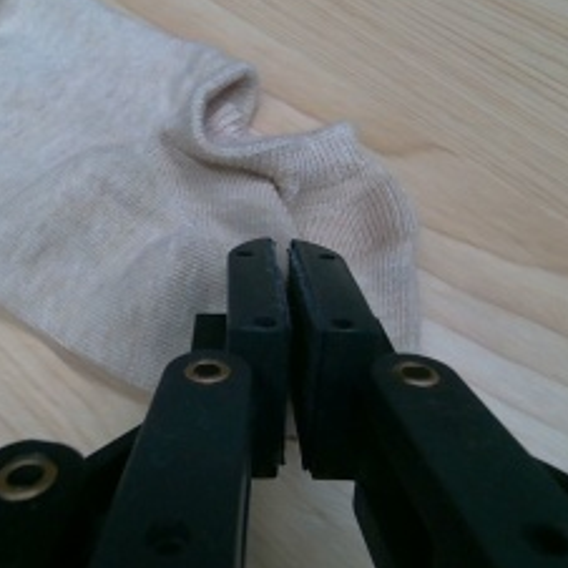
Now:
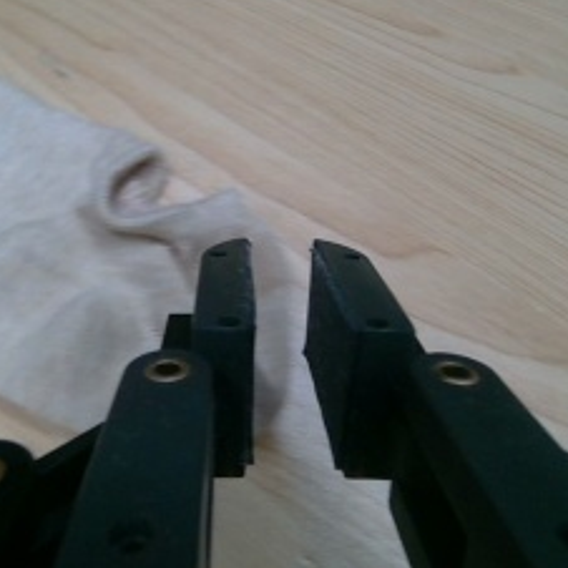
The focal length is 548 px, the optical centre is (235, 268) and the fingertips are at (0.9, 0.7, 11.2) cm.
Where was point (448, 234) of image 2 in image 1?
[453, 132]
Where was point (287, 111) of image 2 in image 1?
out of view
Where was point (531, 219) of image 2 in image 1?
[548, 119]
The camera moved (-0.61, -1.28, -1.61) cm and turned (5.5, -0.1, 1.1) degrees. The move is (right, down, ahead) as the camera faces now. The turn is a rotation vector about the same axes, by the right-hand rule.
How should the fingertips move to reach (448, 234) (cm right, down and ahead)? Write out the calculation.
In image 1: (453, 132)
Lens distortion: small
Without the rotation = (453, 132) rotated by (-5.5, 0.1, -1.1) degrees = (448, 183)
Parallax in y = 183 - 234 = -51 px
Pixels from centre = 183 - 268 = -85 px
Depth = (focal length * move down - pixels from centre * move ahead) / parallax = (548 * (-1.28) - (-85) * (-1.61)) / (-51) = (-701.44 - 136.85) / (-51) = -838.29 / (-51) = 16.4 cm
Right of the camera = (x - centre x) * depth / focal length = (448 - 235) * 16.4 / 548 = 6.4 cm
Down from the camera = (y - centre y) * depth / focal length = (234 - 268) * 16.4 / 548 = -1.0 cm
Offset = (right, down, depth) - fingertips = (6.4, -1.0, 16.4) - (0.9, 0.7, 11.2) = (5.5, -1.7, 5.2) cm
Is that point where the fingertips would close? no
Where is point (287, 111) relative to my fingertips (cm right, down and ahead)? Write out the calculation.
In image 1: out of view, so can't triangulate
Estimated depth ~ 18.4 cm
Right of the camera = (x - centre x) * depth / focal length = (287 - 235) * 18.4 / 548 = 1.7 cm
Down from the camera = (y - centre y) * depth / focal length = (111 - 268) * 18.4 / 548 = -5.3 cm
Offset = (right, down, depth) - fingertips = (1.7, -5.3, 18.4) - (0.9, 0.7, 11.2) = (0.8, -6.0, 7.2) cm
Is that point where the fingertips would close? no
